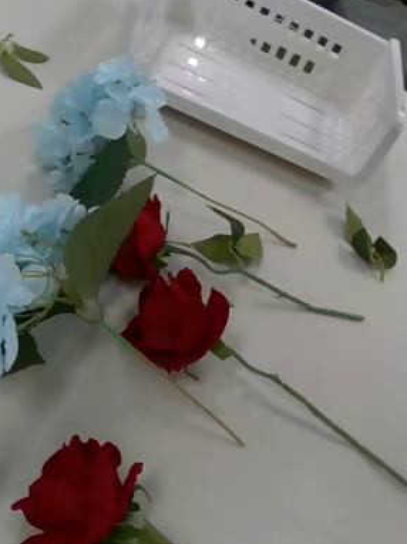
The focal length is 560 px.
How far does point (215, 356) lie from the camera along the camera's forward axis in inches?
20.57

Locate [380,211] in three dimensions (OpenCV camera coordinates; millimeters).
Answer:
(244, -83, 780)

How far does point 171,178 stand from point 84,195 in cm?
15.1

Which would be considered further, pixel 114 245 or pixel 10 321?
pixel 114 245

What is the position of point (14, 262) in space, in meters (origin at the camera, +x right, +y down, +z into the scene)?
(-0.134, -0.006, 0.396)

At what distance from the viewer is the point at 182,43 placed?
866 millimetres

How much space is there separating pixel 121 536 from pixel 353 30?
0.793 m

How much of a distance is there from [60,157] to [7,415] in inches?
10.60

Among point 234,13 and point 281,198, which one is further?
point 234,13

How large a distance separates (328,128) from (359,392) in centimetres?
45.4

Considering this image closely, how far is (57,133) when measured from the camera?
564 mm

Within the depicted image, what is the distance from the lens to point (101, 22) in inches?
32.65

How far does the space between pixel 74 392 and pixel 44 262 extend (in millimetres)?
110

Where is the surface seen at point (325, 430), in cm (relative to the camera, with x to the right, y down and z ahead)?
(11.4, 14.9, 51.3)

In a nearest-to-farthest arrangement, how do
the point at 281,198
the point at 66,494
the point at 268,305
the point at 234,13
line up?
the point at 66,494 → the point at 268,305 → the point at 281,198 → the point at 234,13

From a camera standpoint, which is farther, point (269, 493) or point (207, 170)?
point (207, 170)

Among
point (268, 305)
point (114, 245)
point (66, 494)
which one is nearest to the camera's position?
point (66, 494)

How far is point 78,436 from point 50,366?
2.55 inches

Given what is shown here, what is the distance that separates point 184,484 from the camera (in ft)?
1.415

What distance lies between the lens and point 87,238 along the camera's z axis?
406 millimetres

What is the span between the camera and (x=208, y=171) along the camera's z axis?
69.8 cm

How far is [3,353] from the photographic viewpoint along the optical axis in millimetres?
381

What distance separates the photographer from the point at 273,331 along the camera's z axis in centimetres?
57.0
